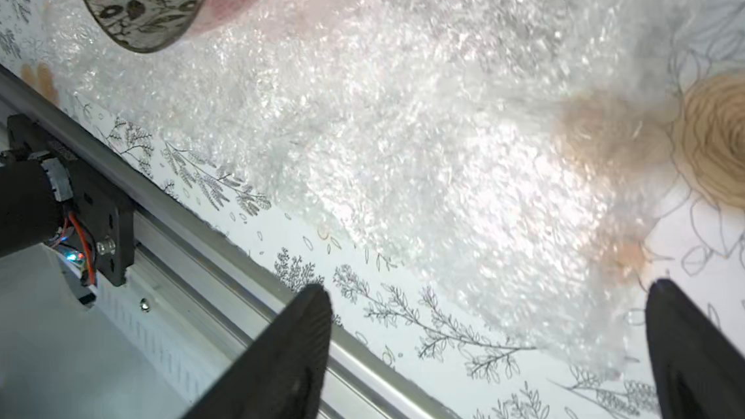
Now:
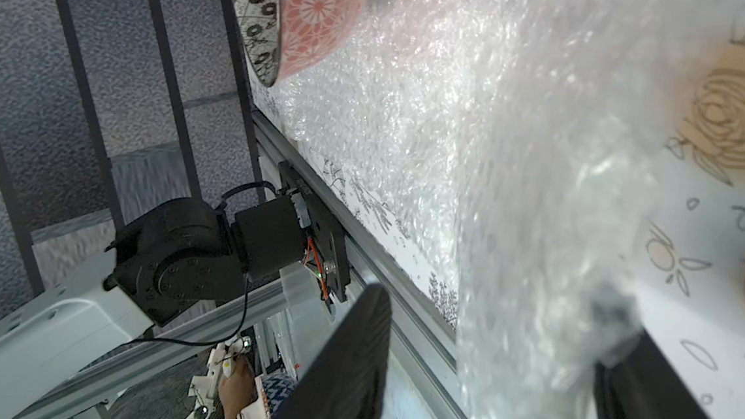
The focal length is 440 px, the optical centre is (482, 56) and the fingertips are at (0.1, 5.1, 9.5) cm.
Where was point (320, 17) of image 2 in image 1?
out of view
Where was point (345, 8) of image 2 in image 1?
out of view
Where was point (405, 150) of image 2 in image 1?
[279, 129]
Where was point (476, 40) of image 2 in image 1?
[397, 48]
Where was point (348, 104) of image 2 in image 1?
[189, 68]
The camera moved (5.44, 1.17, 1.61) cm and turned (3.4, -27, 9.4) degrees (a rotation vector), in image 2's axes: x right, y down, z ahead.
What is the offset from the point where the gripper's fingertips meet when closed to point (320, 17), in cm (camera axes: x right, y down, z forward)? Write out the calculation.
Match in image 1: out of view, so can't triangulate
Estimated depth ≈ 16.3 cm
Right of the camera = (x − centre x) × depth / focal length = (320 − 482) × 16.3 / 440 = -6.0 cm
Down from the camera = (y − centre y) × depth / focal length = (17 − 56) × 16.3 / 440 = -1.4 cm
Offset = (right, down, depth) − fingertips = (-6.0, -1.4, 16.3) − (0.1, 5.1, 9.5) = (-6.1, -6.5, 6.8) cm
Between the fingers? no
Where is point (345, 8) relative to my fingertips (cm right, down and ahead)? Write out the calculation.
Match in image 1: out of view, so can't triangulate
Estimated depth ≈ 17.1 cm
Right of the camera = (x − centre x) × depth / focal length = (345 − 482) × 17.1 / 440 = -5.3 cm
Down from the camera = (y − centre y) × depth / focal length = (8 − 56) × 17.1 / 440 = -1.9 cm
Offset = (right, down, depth) − fingertips = (-5.3, -1.9, 17.1) − (0.1, 5.1, 9.5) = (-5.4, -7.0, 7.6) cm
Between the fingers? no
